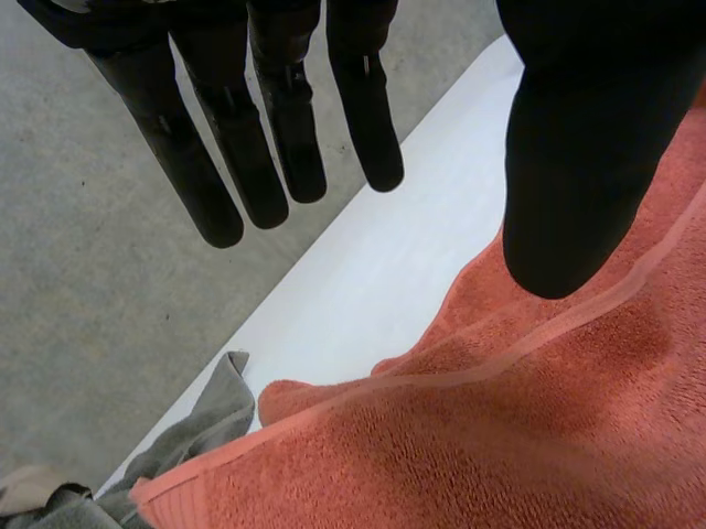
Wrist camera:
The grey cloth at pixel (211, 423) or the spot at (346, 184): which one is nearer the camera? The grey cloth at pixel (211, 423)
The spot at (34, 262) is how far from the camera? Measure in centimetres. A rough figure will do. 59 cm
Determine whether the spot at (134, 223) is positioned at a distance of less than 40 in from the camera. Yes
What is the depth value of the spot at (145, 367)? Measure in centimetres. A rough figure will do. 67 cm
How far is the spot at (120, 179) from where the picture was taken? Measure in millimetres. 633 mm
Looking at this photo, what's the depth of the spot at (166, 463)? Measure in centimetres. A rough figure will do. 48 cm
